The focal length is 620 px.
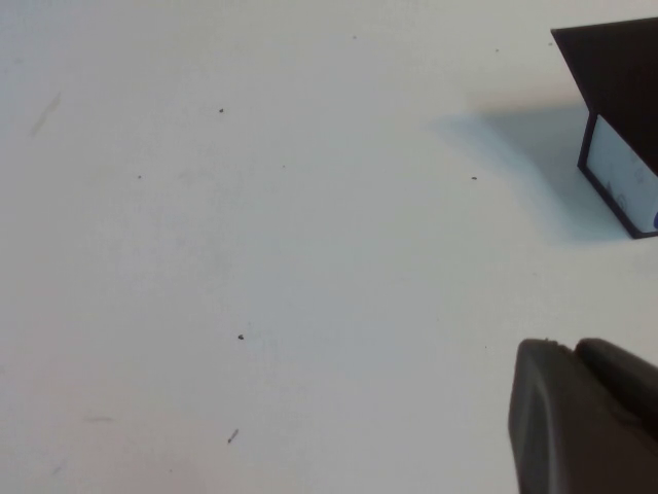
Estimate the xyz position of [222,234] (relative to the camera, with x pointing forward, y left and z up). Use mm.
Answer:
(357, 59, 12)

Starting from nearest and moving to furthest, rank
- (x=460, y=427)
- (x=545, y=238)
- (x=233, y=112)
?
(x=460, y=427) → (x=545, y=238) → (x=233, y=112)

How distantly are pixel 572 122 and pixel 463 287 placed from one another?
0.535 feet

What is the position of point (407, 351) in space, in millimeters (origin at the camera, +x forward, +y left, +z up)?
(281, -37, -44)

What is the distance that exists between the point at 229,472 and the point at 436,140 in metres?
0.248

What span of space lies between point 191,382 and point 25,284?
128mm

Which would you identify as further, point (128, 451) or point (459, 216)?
point (459, 216)

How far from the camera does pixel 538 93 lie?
42.9 centimetres

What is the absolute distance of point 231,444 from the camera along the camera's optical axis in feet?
0.843

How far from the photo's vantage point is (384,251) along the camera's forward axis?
13.03 inches

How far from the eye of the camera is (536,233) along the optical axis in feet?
1.075

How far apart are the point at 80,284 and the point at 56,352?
0.153 feet

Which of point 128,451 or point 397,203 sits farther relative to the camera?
point 397,203

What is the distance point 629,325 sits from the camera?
27.8cm

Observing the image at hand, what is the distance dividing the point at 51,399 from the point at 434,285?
0.187m

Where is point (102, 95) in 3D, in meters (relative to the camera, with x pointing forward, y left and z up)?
(0.500, 0.178, 0.128)

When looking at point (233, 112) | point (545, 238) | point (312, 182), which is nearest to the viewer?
point (545, 238)

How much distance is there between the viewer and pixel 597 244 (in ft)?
1.040

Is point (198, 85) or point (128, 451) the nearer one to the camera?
point (128, 451)

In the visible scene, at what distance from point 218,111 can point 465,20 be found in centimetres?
22.7

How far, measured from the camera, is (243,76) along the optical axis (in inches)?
19.59

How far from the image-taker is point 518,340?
0.916ft

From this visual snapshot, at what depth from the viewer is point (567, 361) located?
0.101 m
